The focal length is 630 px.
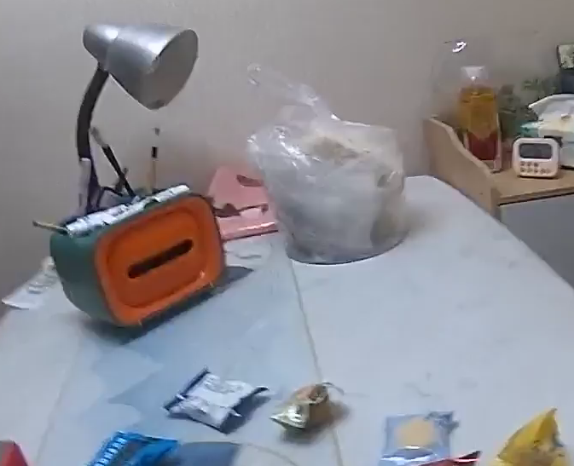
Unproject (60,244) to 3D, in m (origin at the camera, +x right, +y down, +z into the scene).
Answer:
(-0.290, 0.009, 0.782)

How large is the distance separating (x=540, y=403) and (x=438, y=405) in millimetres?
92

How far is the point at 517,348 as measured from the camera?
1.956 feet

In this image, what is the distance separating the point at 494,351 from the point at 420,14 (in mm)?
796

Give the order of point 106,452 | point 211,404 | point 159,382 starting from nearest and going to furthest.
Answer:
point 106,452, point 211,404, point 159,382

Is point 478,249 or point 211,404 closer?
point 211,404

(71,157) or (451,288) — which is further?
(71,157)

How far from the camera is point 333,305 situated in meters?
0.76

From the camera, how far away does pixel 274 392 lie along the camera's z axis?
602mm

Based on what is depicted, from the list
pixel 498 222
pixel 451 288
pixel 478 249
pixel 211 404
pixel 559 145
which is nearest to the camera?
pixel 211 404

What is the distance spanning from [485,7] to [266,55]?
17.64 inches

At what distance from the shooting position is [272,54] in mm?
1186

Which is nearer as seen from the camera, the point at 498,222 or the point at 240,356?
the point at 240,356

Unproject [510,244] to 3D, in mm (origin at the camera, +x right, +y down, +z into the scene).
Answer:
(306, 6, 836)

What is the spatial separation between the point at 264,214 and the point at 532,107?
522 mm

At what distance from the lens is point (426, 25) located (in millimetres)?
1183

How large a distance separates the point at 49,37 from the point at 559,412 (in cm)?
108.2

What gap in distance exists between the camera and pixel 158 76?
36.02 inches

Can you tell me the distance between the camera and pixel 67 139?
1199 millimetres

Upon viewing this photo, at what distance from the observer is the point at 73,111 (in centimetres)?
118.4

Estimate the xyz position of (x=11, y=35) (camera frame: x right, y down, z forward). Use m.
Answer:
(-0.523, -0.410, 1.127)

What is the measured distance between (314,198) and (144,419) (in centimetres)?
39.1

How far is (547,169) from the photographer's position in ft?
3.24
